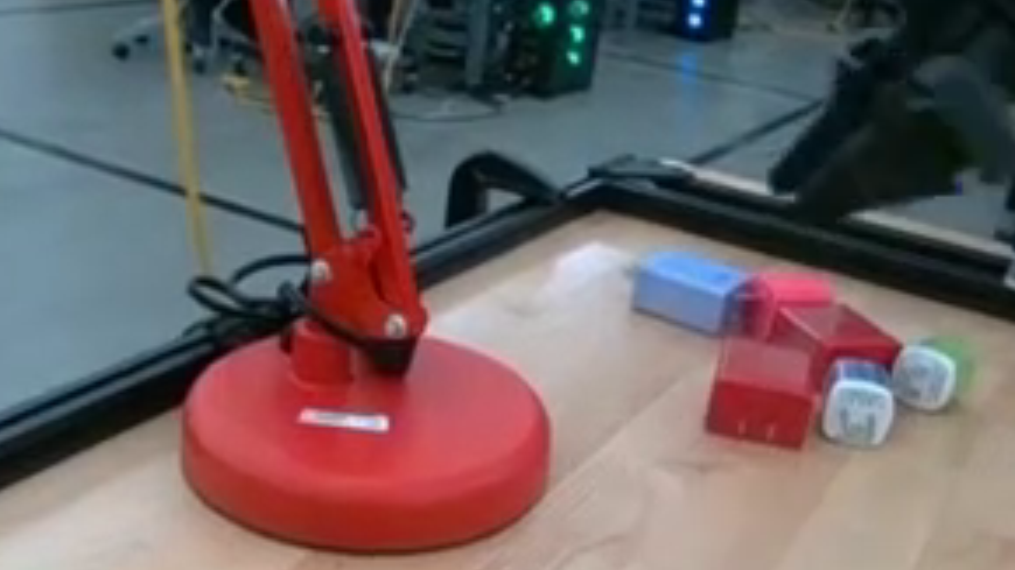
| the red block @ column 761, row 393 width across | 4 centimetres. |
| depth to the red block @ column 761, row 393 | 50 centimetres. |
